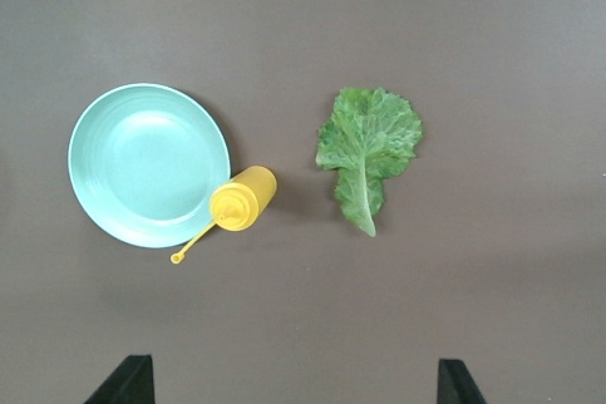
What is the projected distance from the fingertips to the lettuce leaf along the approach direction (inches)? Format: JSON
Answer:
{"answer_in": 16.5}
Relative to the gripper's current aim, how far over and up or down is the lettuce leaf (inches)? Format: JSON Positive means right and up.
Answer:
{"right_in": 2.4, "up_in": 3.2}
